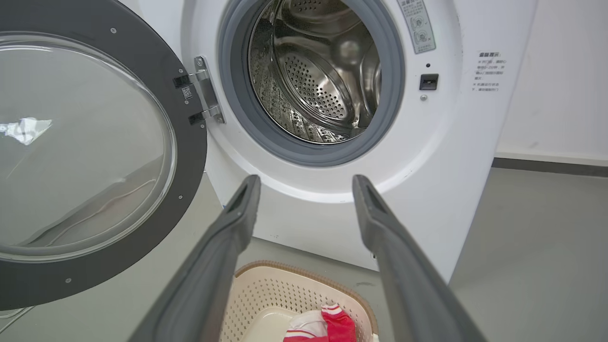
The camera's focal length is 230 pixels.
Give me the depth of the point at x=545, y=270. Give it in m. Roughly 0.539 metres.
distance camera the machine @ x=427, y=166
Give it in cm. 37.3 centimetres or so.
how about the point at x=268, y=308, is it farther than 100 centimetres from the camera no
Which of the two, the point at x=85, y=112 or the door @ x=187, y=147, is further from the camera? The door @ x=187, y=147, I'd say.
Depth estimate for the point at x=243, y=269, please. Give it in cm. Estimated at 49.2 centimetres.
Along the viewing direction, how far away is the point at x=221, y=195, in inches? Looks like 26.3 inches.
